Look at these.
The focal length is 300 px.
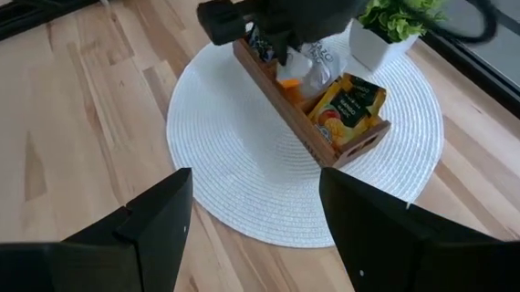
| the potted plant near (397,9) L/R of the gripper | right |
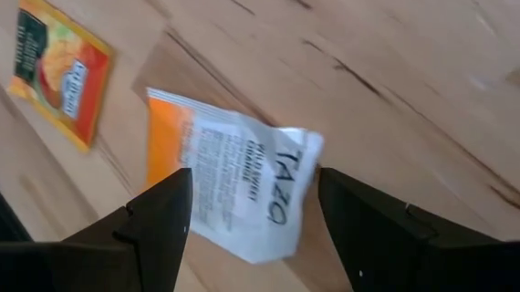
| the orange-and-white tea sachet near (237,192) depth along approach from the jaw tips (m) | 0.019 |
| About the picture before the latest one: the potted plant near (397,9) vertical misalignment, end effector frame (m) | up: 0.065 |
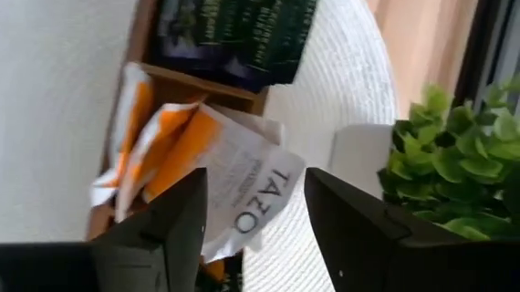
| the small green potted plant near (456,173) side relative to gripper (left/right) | right |
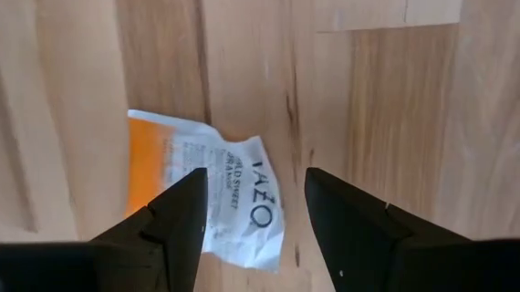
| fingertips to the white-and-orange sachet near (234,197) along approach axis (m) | 0.031 |
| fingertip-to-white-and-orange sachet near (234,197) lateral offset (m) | left: 0.011 |
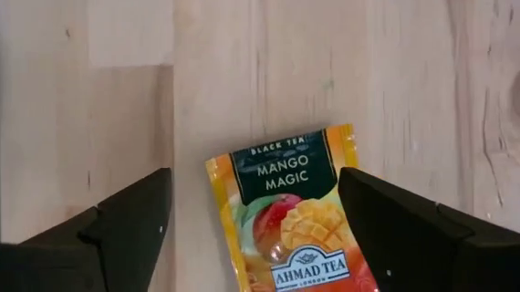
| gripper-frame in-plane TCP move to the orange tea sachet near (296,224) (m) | right: 0.017 and down: 0.031 |
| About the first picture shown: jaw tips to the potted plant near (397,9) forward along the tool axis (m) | 0.267 |
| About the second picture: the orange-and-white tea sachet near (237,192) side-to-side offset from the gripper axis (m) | left: 0.010 |
